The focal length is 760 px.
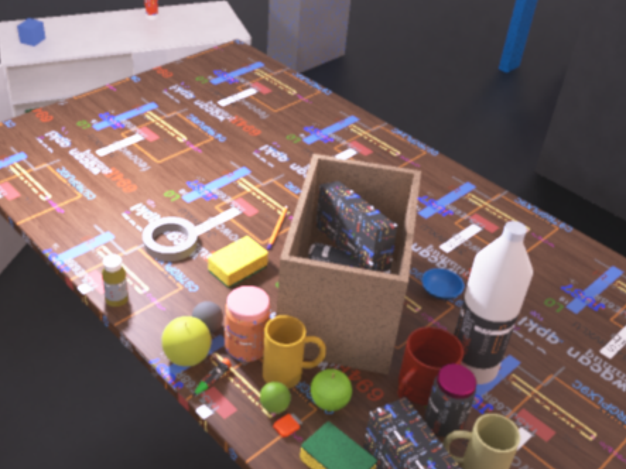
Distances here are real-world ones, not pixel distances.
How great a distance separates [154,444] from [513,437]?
136.2cm

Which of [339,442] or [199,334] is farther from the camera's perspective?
[199,334]

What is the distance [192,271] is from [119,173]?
36.8 centimetres

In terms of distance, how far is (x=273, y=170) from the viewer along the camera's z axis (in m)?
1.744

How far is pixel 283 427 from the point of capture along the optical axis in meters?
1.205

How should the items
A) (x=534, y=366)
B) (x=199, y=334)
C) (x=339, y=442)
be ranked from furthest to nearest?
1. (x=534, y=366)
2. (x=199, y=334)
3. (x=339, y=442)

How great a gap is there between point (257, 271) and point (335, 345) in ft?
0.862

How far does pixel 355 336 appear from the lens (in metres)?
1.271

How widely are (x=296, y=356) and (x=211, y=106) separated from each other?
35.81 inches

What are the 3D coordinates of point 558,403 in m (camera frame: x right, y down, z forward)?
(0.409, 0.281, 1.301)

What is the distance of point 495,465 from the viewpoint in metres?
1.109

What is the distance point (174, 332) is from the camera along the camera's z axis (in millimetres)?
1252

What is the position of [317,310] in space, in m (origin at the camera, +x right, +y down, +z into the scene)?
(0.007, 0.123, 1.247)

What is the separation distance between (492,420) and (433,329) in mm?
191

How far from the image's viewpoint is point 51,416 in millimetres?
2262

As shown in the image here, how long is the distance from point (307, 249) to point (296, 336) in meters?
0.280

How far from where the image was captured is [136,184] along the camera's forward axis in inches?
65.56

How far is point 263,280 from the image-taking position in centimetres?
146.7

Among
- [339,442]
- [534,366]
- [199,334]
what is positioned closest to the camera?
[339,442]

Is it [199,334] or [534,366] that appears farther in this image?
[534,366]

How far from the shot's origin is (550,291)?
1507 mm

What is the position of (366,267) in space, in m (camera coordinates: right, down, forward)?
(0.090, 0.056, 1.289)
